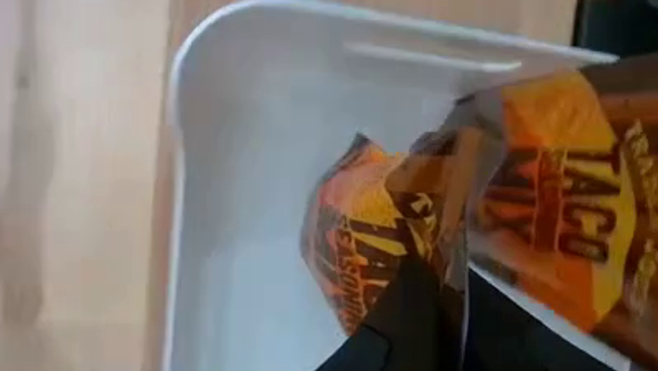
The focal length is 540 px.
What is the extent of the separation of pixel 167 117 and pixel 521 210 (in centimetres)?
12.8

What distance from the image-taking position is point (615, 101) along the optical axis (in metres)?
0.138

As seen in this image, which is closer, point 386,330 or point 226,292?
point 386,330

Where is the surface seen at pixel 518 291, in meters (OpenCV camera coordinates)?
(0.063, 0.035, 0.173)

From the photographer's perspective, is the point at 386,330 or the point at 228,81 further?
the point at 228,81

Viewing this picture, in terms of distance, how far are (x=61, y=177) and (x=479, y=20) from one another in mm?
171

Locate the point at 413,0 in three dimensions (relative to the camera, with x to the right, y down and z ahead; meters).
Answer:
(0.034, -0.074, 0.213)

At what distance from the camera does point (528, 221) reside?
166 millimetres

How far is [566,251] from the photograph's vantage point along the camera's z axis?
15.3 cm

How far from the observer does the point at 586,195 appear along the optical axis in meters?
0.146

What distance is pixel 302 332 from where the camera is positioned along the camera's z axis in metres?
0.219

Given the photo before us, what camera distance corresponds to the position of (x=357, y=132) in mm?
214

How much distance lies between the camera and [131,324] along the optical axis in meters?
0.205

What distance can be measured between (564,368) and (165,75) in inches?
6.86

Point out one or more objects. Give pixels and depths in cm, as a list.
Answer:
- taco mix packet (617, 201): 13.7 cm

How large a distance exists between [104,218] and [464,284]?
0.153 metres

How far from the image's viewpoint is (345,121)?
0.213 metres

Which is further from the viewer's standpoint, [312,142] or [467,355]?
[312,142]
